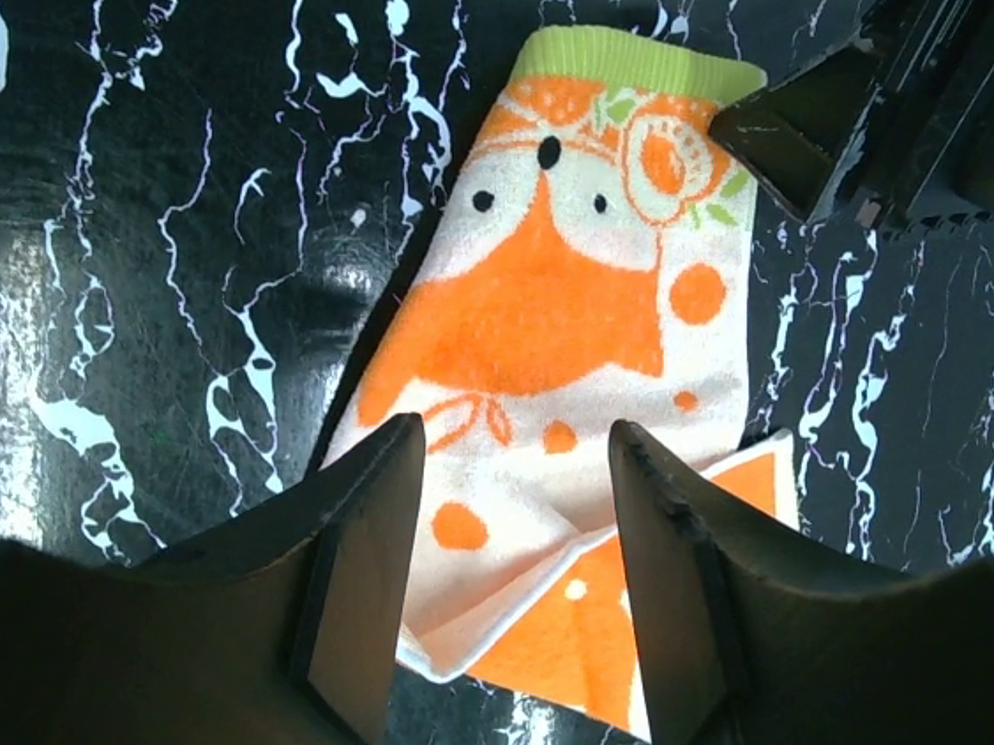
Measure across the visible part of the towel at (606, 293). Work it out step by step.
Real span ≈ 28.5 cm
Opposite edges: (422, 673), (720, 58)
Apparent span = √((720 − 422)² + (673 − 58)²) = 683 px
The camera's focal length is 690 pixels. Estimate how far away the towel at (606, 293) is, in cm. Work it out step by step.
Depth = focal length × real span ÷ apparent span = 690 × 28.5 ÷ 683 = 28.8 cm
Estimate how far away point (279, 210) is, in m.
0.250
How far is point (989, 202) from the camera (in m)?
0.224
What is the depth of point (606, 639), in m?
0.323
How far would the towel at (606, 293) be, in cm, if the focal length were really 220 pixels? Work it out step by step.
Depth = focal length × real span ÷ apparent span = 220 × 28.5 ÷ 683 = 9.2 cm
